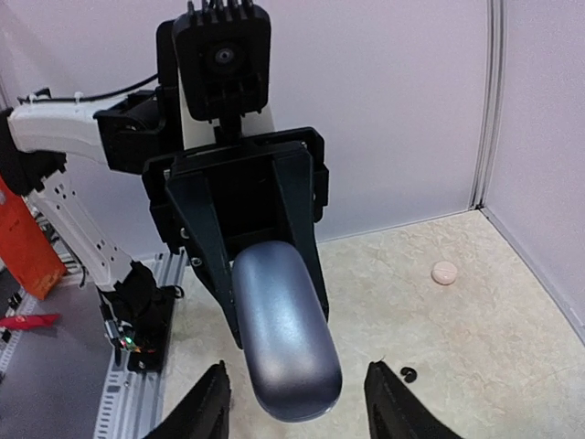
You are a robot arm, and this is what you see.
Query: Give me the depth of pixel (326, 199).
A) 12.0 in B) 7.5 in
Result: B) 7.5 in
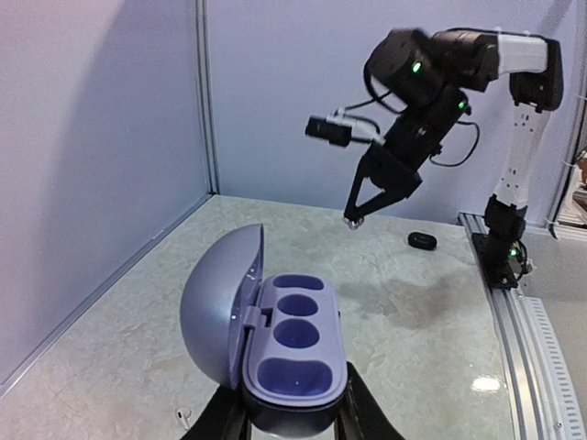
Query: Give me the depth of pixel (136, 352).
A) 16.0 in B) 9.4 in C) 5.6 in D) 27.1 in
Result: A) 16.0 in
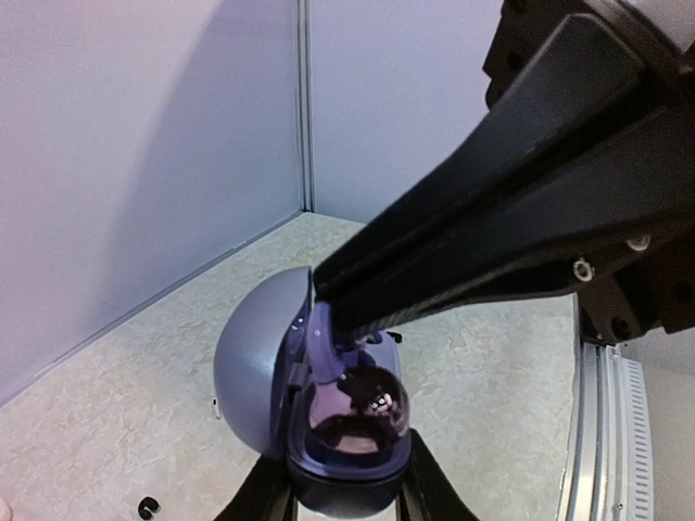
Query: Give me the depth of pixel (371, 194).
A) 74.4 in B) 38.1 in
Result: B) 38.1 in
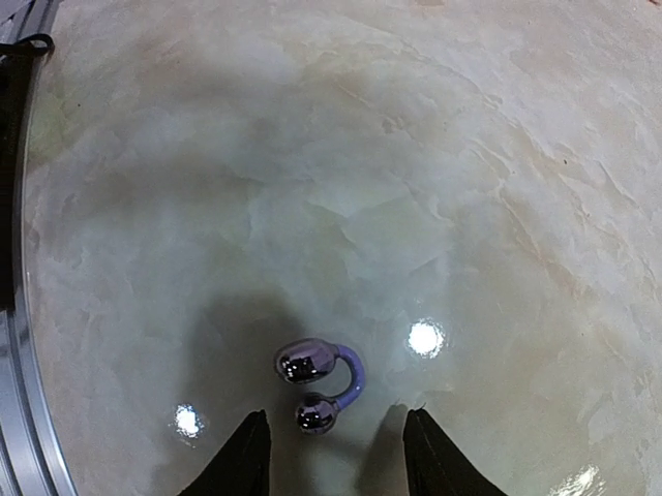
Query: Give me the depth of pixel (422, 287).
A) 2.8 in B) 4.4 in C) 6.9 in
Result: B) 4.4 in
